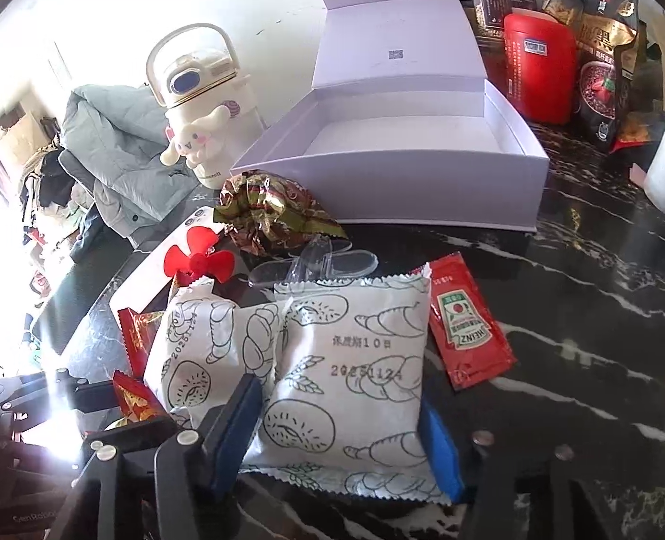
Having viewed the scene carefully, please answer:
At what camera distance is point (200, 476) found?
0.056m

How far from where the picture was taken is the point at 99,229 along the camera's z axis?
0.745 meters

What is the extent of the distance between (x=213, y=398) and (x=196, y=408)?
0.010 m

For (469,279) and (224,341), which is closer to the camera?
(224,341)

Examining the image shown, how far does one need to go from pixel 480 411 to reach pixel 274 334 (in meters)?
0.102

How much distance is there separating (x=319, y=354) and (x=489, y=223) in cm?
15.3

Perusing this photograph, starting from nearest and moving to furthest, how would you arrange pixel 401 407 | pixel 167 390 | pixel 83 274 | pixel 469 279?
pixel 401 407
pixel 167 390
pixel 469 279
pixel 83 274

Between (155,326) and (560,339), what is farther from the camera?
(155,326)

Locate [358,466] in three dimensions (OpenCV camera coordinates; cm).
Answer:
(0.9, 6.9, 8.7)

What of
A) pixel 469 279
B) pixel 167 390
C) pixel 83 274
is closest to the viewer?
pixel 167 390

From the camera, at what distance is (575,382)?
0.342 ft

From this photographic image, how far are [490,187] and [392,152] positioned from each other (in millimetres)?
66

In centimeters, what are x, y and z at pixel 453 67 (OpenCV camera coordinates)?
(14.6, -25.5, 27.8)

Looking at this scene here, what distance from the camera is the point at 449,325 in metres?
0.139

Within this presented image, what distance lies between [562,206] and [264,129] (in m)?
0.306

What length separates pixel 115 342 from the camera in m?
0.206

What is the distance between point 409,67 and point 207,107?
242 mm

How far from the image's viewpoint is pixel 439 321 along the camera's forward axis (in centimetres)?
14.2

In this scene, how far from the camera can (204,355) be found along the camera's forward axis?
11.9 centimetres

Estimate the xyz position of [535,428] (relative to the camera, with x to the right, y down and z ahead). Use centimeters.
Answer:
(9.6, 7.1, 9.8)

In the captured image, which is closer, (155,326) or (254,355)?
(254,355)

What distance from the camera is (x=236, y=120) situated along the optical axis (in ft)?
0.829

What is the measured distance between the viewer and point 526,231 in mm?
176
